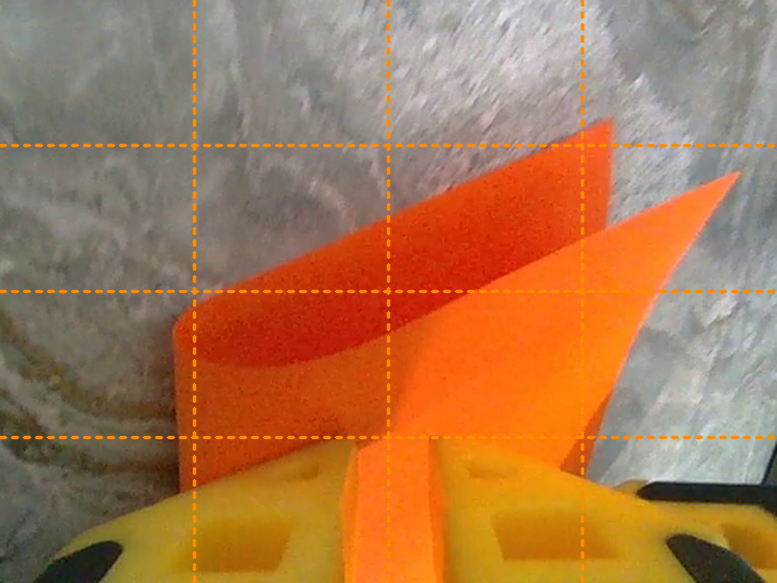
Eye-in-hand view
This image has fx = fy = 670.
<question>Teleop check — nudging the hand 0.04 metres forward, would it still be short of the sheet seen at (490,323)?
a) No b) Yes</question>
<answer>a</answer>
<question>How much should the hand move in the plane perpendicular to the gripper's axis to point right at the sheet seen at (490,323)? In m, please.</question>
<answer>0.017 metres right / 0.009 metres up</answer>
